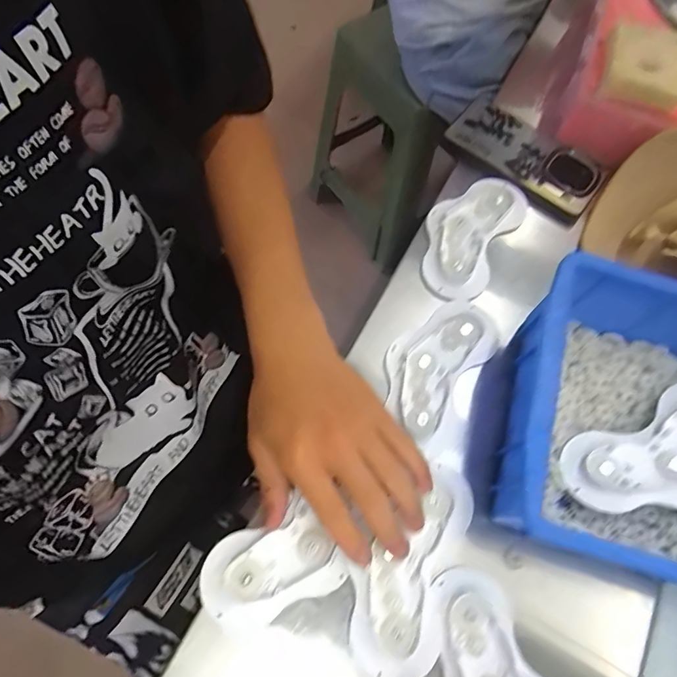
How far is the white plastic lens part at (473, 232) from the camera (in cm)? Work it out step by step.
Edges: (502, 179), (436, 296)
Real size: about 12.9 cm
Size in the image = sqrt((502 - 436)^2 + (296 - 179)^2) = 134 px
Focal length: about 430 px
Distance from the camera = focal length * real size / size in the image = 430 * 12.9 / 134 = 41.4 cm
